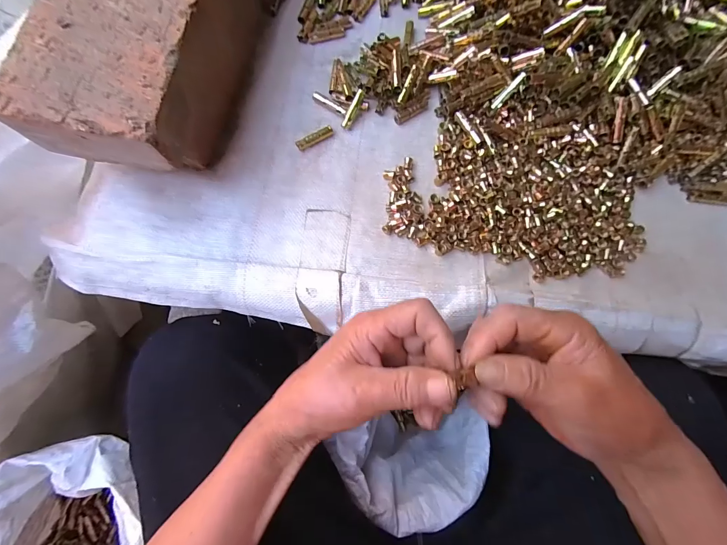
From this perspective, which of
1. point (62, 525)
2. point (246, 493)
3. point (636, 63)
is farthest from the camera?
point (62, 525)

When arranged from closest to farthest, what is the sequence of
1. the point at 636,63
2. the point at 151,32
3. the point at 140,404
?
the point at 151,32 → the point at 140,404 → the point at 636,63

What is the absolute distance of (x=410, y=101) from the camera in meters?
0.344

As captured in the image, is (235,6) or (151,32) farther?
(235,6)

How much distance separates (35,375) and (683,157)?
69.8 centimetres

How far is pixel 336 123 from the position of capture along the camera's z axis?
34.7 cm

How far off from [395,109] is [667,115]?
25.6cm

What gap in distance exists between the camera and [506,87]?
13.17 inches

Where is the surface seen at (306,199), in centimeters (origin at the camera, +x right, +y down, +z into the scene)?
(-5.6, -7.1, 32.7)

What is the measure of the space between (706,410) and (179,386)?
597 millimetres

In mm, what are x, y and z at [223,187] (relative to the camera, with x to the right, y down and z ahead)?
(-134, -82, 321)

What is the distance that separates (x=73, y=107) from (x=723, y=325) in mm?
545

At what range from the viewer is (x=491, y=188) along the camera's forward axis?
0.319m

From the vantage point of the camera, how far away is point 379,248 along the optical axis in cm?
31.6

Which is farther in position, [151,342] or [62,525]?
[62,525]

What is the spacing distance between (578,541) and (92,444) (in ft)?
1.793

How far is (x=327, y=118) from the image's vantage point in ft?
1.143

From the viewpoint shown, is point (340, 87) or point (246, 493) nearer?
point (246, 493)

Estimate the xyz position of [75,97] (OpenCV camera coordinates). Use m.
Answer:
(-0.196, -0.119, 0.228)

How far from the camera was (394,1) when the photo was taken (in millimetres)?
380

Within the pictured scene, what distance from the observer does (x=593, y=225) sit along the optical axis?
320mm

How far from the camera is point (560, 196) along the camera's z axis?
316 mm

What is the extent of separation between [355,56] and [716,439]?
62.0 cm
